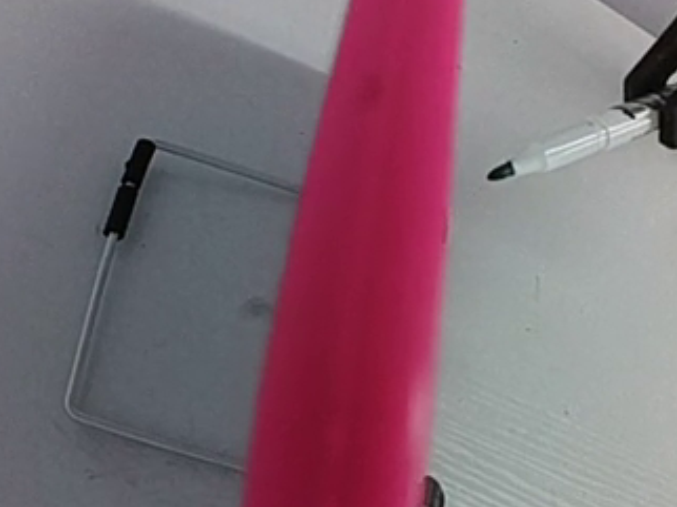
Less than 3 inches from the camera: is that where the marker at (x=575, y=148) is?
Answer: No
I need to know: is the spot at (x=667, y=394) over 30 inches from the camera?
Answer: No
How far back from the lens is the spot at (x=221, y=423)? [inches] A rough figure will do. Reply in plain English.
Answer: I'd say 12 inches.
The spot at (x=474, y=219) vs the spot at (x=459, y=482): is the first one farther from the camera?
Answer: Yes
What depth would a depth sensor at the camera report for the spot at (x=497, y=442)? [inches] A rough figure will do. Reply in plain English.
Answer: Roughly 14 inches.
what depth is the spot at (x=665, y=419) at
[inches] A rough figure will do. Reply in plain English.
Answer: 15 inches from the camera.
